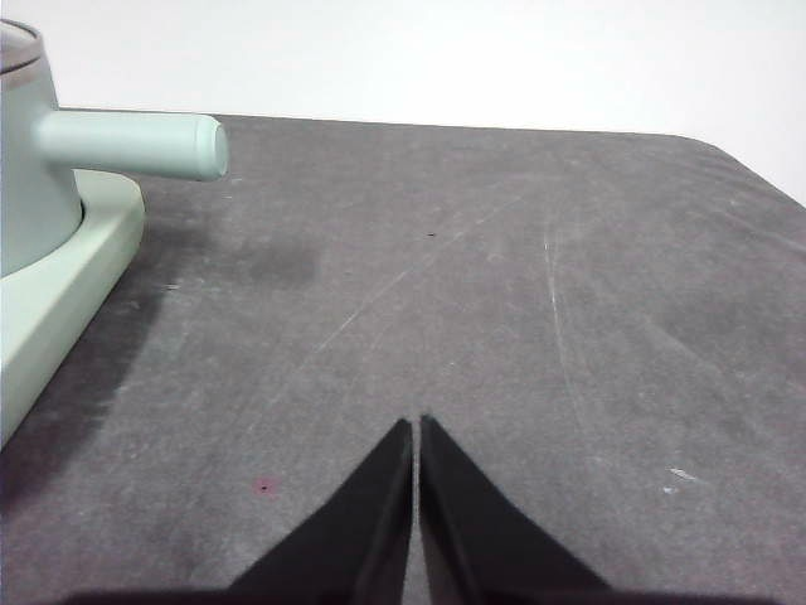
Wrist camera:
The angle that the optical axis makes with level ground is 34°.
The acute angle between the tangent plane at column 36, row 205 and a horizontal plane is 89°.
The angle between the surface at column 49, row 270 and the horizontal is 2°.
